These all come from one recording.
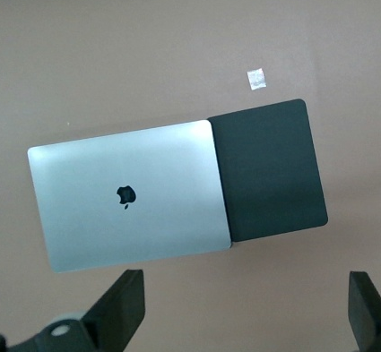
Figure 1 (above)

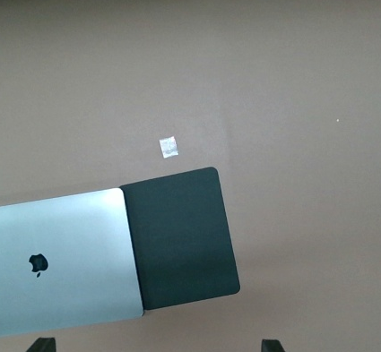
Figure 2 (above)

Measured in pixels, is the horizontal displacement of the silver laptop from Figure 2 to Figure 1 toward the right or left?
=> right
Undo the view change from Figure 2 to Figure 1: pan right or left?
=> right
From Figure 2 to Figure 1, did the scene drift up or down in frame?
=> up
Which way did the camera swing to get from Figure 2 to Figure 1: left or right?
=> left
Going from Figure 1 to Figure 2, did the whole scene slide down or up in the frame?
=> down
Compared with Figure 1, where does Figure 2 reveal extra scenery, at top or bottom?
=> top
